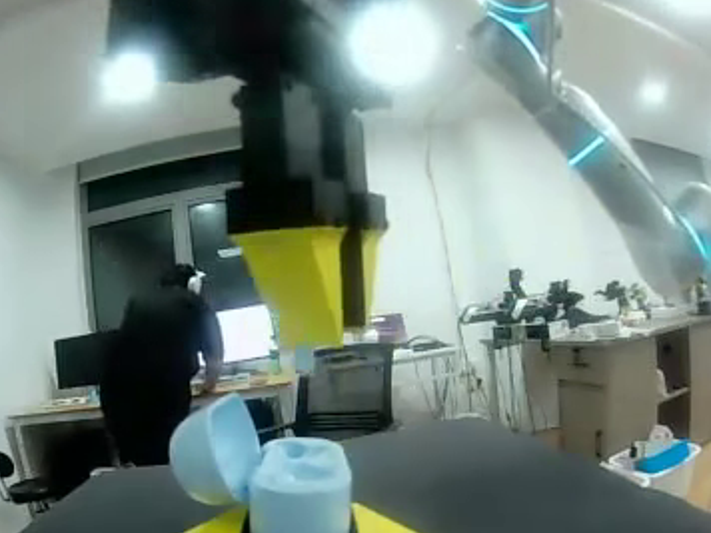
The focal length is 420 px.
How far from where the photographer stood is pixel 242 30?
9.5 centimetres

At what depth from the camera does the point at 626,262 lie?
120.87 inches

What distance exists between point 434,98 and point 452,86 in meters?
0.18

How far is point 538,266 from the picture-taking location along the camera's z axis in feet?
9.81

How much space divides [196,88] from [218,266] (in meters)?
1.24

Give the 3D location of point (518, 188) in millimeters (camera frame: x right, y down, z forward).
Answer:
(1269, -645, 3089)

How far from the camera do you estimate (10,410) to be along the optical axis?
5.501 ft

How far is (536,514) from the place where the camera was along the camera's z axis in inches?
11.61

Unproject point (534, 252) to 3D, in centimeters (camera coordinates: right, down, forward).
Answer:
(135.8, -15.3, 300.7)

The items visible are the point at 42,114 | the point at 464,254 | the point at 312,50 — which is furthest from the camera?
the point at 464,254

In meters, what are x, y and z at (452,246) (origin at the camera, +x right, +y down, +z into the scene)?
(0.692, -0.157, 2.965)

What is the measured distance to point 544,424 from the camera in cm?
199.6

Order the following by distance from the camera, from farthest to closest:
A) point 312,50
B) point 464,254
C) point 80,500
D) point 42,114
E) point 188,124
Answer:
point 464,254
point 188,124
point 42,114
point 80,500
point 312,50

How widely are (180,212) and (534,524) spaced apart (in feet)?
9.84

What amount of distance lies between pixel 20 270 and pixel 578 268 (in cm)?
400.5

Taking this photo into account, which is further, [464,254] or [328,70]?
[464,254]

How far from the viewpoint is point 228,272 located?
2834mm

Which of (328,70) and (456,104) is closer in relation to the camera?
(328,70)

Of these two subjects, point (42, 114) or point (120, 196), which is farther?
point (120, 196)

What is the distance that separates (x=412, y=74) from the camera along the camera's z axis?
101.29 inches

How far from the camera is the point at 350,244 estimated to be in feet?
0.47

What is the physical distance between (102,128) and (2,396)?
1.80 metres

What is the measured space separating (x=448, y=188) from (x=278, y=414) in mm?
2017
